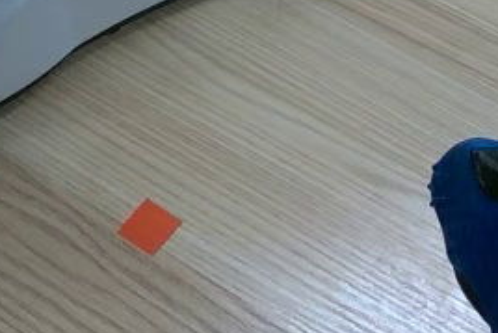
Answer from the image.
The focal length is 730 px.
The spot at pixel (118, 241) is 0 mm above the work surface.
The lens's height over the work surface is 283 mm.
